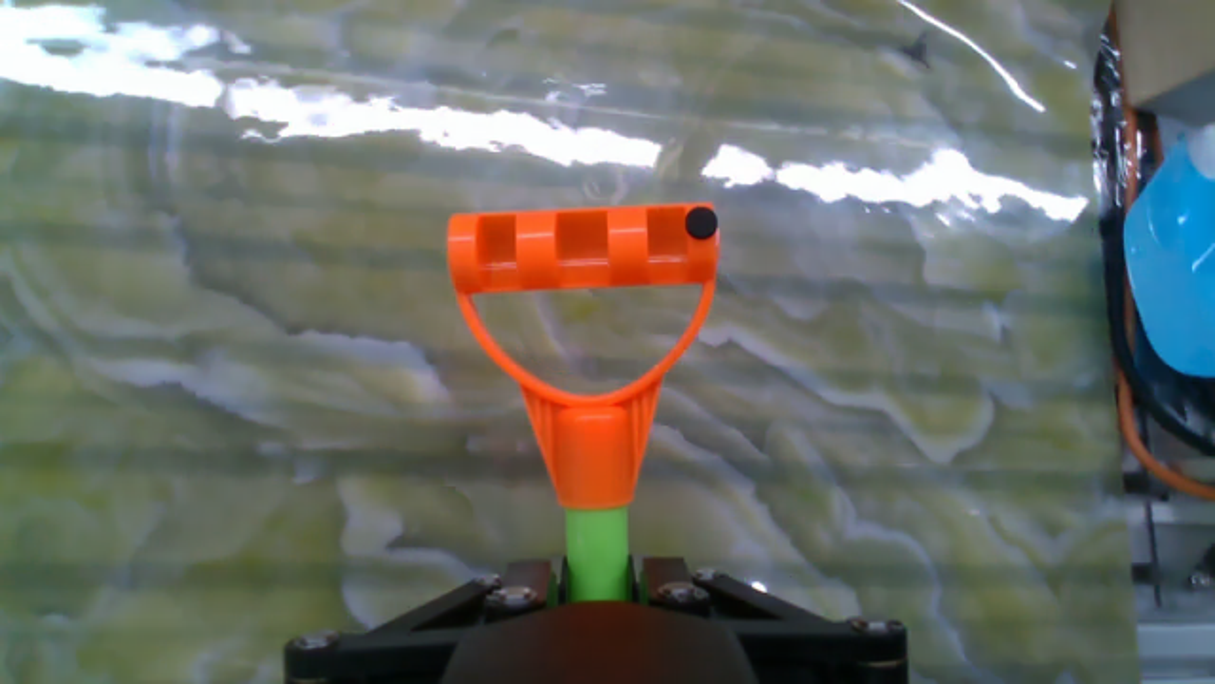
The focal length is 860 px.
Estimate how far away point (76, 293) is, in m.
0.310
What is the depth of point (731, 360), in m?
0.360
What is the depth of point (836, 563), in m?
0.350
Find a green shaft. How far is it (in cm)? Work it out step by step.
Location: (597, 529)
Edges: (566, 554), (627, 554)
Span in pixels = 627 - 566 = 61 px
Physical span ≈ 1.1 cm
Depth = focal length × physical span / span in pixels = 860 × 1.1 / 61 = 15.5 cm
